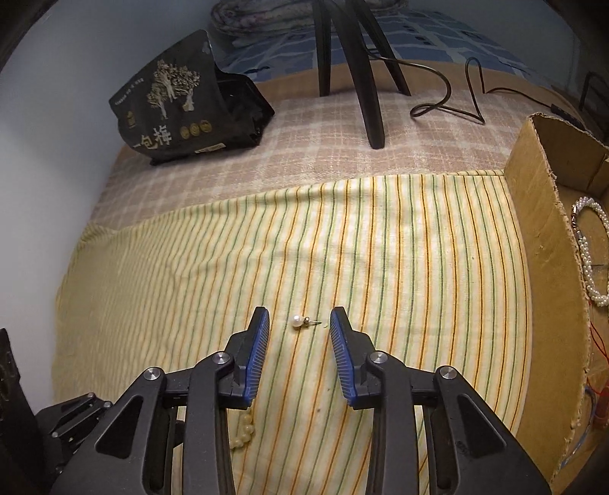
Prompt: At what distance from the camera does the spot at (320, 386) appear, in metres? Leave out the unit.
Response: 0.119

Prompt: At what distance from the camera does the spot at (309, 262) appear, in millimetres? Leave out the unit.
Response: 153

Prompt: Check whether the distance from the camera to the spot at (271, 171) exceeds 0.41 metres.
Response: no

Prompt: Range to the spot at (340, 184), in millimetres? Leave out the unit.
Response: 165

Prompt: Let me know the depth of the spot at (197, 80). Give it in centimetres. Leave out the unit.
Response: 17.1

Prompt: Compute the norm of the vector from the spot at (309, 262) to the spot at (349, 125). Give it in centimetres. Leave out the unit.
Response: 15.1

